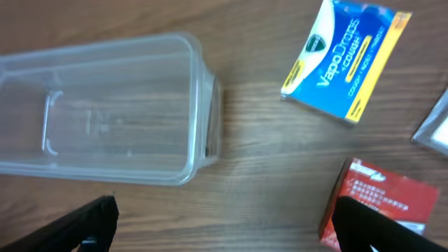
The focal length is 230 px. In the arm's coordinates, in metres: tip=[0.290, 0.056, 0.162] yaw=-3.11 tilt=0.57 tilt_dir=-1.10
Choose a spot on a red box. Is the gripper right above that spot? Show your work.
Red box: at (402, 198)
Going straight down, the gripper lands at: (262, 167)
Error right in the picture ≈ 0.125 m
Error up in the picture ≈ -0.020 m
Picture right, in the arm's axes = (cos(yaw), sin(yaw)) = (cos(-3.11), sin(-3.11)) = (-1.000, -0.032)
Picture up, in the arm's axes = (-sin(yaw), cos(yaw)) = (0.032, -1.000)
Move = error right × picture right + error up × picture up = 0.125 × (-1.000, -0.032) + (-0.020) × (0.032, -1.000) = (-0.126, 0.016) m
Target = tip + move = (0.290, 0.056) + (-0.126, 0.016) = (0.164, 0.072) m
Length of the move = √((-0.126)² + 0.016²) = 0.127 m
Lined up (within 0.02 m)? 0.127 ≥ 0.02, so no
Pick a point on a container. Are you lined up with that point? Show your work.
Container: at (110, 103)
Going straight down, the gripper lands at: (262, 167)
Error right in the picture ≈ -0.220 m
Error up in the picture ≈ 0.085 m
Picture right, in the arm's axes = (cos(yaw), sin(yaw)) = (cos(-3.11), sin(-3.11)) = (-1.000, -0.032)
Picture up, in the arm's axes = (-sin(yaw), cos(yaw)) = (0.032, -1.000)
Move = error right × picture right + error up × picture up = -0.220 × (-1.000, -0.032) + 0.085 × (0.032, -1.000) = (0.223, -0.078) m
Target = tip + move = (0.290, 0.056) + (0.223, -0.078) = (0.513, -0.022) m
Length of the move = √(0.223² + (-0.078)²) = 0.236 m
Lined up (within 0.02 m)? 0.236 ≥ 0.02, so no
